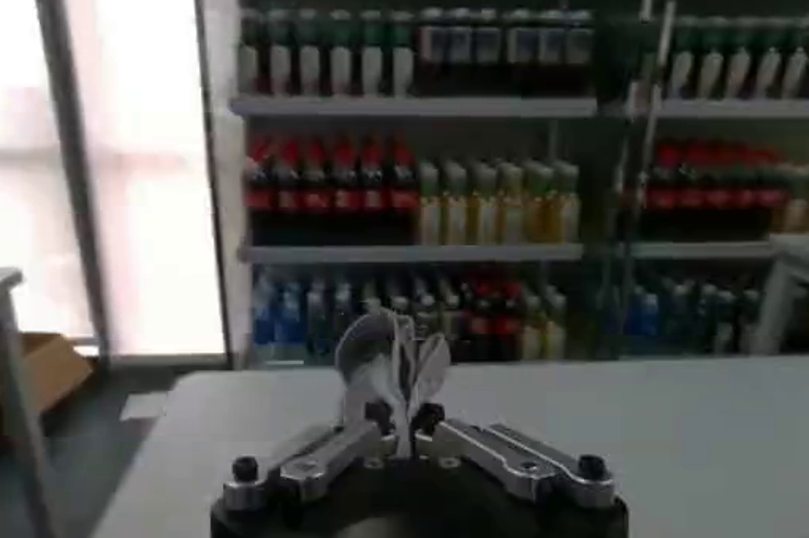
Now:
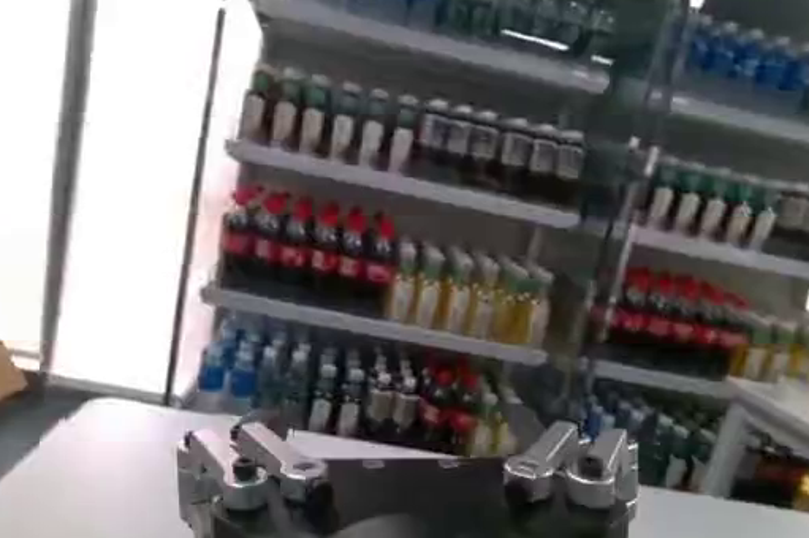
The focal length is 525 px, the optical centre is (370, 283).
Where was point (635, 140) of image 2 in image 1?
[647, 3]
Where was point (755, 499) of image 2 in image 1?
[805, 350]
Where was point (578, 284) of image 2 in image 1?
[604, 171]
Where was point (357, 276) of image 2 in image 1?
[382, 207]
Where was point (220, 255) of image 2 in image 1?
[246, 214]
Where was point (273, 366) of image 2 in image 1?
[319, 309]
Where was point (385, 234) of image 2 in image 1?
[402, 160]
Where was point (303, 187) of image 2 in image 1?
[311, 129]
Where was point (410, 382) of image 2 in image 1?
[453, 299]
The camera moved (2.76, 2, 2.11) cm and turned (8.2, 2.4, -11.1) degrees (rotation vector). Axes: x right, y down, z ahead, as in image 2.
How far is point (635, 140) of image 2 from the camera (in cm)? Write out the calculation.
Match in image 1: (647, 3)
Lens distortion: small
Corrected for the turn = (647, 3) rotated by (-8.2, -2.4, 11.1) degrees = (643, 148)
Shift in x = 643 - 635 = 8 px, too small to triangulate
Depth ≈ 117.4 cm
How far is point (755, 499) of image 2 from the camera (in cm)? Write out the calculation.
Match in image 1: (805, 350)
Lens distortion: small
Corrected for the turn = (805, 350) rotated by (-8.2, -2.4, 11.1) degrees = (757, 507)
Shift in y = 507 - 499 = 8 px, too small to triangulate
Depth ≈ 142.5 cm
